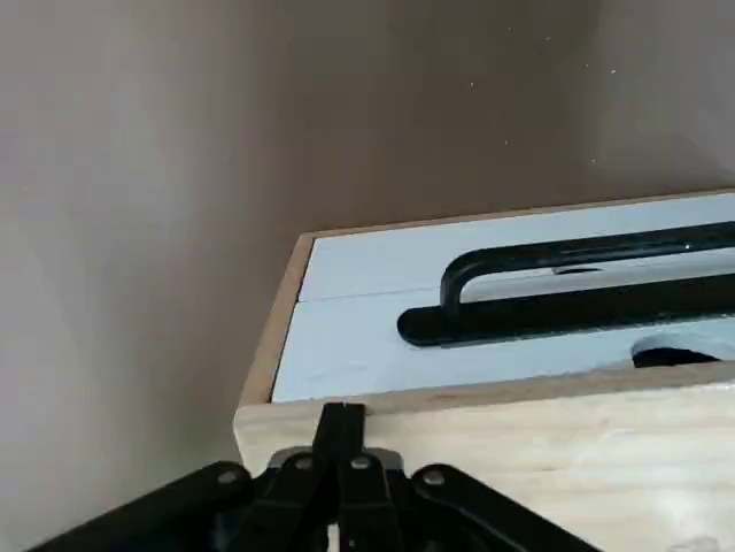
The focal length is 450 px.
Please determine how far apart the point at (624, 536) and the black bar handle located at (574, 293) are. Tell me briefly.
Around 10.7 cm.

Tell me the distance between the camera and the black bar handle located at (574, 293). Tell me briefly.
Maybe 20.1 cm.

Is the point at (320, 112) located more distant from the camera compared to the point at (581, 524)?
yes

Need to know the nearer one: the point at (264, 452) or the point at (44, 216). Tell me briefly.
The point at (264, 452), by the look of it.

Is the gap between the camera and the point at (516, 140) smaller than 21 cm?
no

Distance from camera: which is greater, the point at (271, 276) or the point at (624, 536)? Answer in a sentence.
The point at (271, 276) is more distant.

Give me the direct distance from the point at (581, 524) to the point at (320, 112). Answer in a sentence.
It comes to 28.0 cm.

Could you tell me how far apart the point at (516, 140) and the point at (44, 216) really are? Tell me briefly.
approx 35.7 cm

